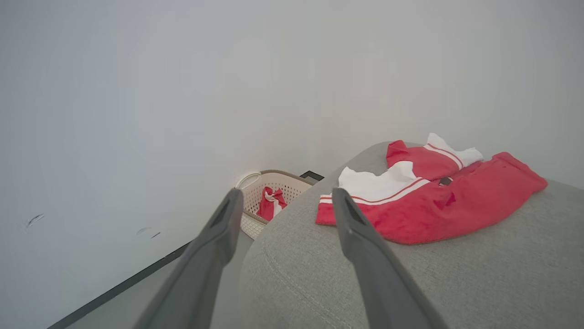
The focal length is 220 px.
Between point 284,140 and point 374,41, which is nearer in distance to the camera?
point 374,41

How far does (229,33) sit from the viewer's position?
2.011 feet

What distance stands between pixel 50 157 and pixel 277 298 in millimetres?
545

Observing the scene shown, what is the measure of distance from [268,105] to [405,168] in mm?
567

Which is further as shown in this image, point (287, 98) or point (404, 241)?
point (287, 98)

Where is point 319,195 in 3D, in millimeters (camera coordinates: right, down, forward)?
(46, 36, 383)

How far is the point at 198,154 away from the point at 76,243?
0.366 metres

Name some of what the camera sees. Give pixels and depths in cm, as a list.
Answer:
- basket [253, 198]: 86.7 cm

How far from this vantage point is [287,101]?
855 mm

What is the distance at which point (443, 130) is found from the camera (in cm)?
67.1

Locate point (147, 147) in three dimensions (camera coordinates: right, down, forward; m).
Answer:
(-0.373, -0.070, 0.567)

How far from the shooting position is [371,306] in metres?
0.065

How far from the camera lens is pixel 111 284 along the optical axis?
61.6cm

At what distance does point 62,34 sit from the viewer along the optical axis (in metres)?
0.389

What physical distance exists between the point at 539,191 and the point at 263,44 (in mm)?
757

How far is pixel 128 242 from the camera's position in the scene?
24.13 inches

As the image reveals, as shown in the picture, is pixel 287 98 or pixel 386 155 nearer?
pixel 386 155

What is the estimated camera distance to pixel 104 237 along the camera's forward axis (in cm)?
56.5
